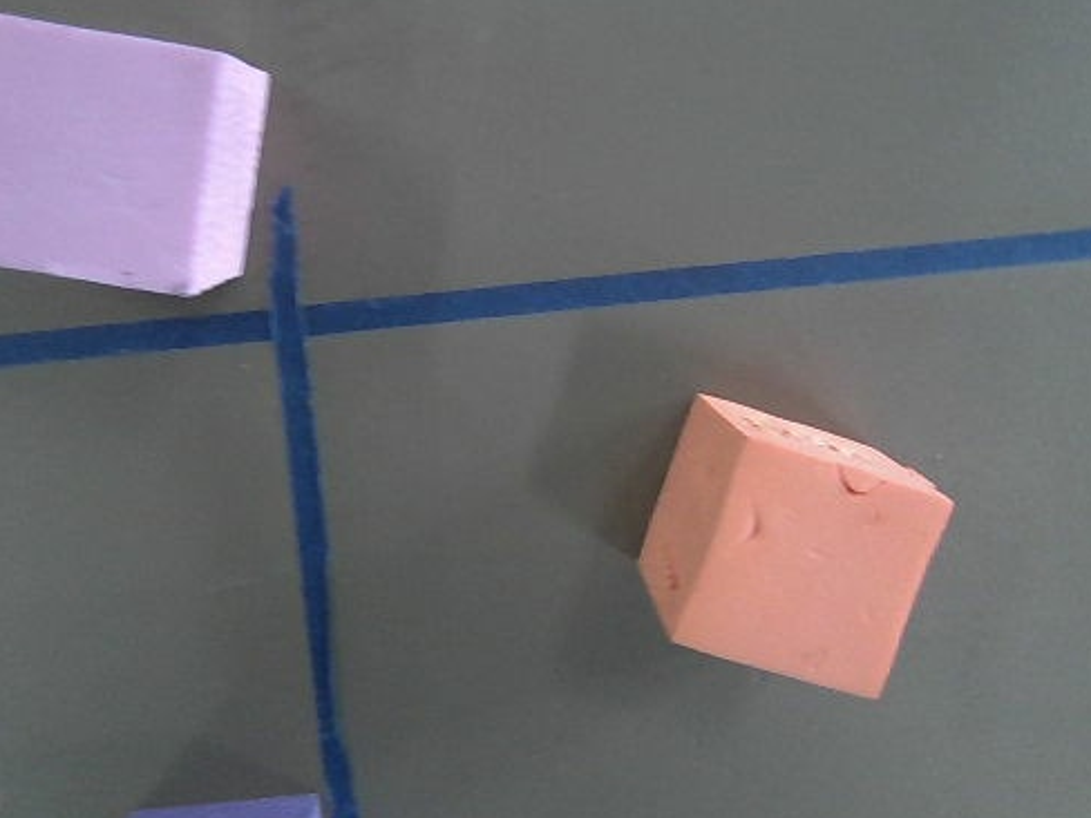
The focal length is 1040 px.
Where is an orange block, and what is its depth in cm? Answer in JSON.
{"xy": [792, 539], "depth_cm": 27.3}
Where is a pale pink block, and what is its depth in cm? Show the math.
Location: (97, 148)
Opposite edges: (77, 279), (117, 34)
Span in the image = sqrt((117 - 77)^2 + (279 - 34)^2) = 248 px
Real span: about 5.9 cm
Depth = focal length * real span / span in the image = 1040 * 5.9 / 248 = 24.7 cm
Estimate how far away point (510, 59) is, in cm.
31.0
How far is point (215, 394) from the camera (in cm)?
31.9
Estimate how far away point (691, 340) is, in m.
0.327
